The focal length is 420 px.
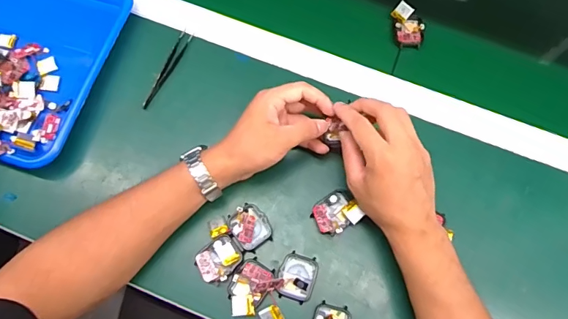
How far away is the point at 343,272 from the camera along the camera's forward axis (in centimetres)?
43.8

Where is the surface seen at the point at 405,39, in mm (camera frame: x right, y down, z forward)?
(150, -149, 516)

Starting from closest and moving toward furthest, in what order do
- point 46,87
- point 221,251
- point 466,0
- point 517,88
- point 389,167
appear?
point 389,167
point 221,251
point 46,87
point 517,88
point 466,0

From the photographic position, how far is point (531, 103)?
0.717 meters

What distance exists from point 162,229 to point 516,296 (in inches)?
14.46

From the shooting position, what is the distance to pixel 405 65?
85.2cm

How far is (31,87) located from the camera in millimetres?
480

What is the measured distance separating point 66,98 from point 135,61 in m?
0.091

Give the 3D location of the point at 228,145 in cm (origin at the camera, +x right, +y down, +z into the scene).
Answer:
(-5.5, -1.4, 41.3)

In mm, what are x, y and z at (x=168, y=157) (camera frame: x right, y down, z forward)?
(-132, -2, 474)

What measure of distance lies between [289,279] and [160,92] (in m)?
0.262

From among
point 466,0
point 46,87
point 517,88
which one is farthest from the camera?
point 466,0

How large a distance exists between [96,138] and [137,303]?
0.955 feet

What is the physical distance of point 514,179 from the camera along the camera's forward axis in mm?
466

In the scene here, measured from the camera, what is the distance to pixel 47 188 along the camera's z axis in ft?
1.523

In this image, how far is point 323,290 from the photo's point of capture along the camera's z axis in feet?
1.416

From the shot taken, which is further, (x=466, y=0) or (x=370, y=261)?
(x=466, y=0)

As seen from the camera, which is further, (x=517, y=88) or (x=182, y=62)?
(x=517, y=88)

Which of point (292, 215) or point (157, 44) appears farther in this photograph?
point (157, 44)

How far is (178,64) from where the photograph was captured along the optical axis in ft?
1.655

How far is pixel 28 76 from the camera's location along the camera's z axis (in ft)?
1.601

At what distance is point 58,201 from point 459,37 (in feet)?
2.419

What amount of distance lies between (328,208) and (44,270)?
0.277 meters
